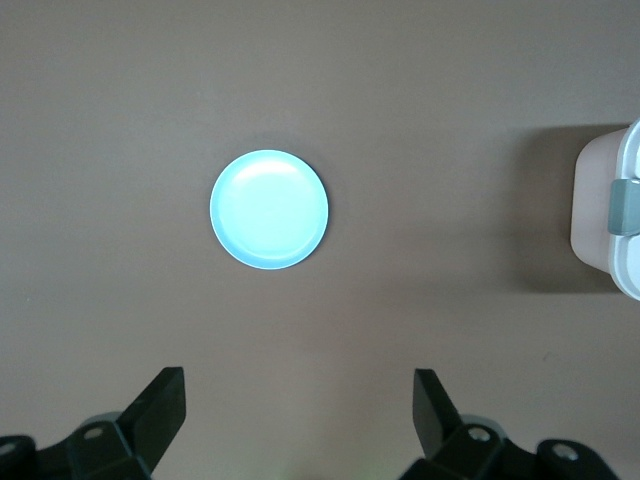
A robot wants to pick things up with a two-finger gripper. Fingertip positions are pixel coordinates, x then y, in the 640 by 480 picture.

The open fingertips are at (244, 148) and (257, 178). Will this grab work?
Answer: Yes

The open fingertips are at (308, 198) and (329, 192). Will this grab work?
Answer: Yes

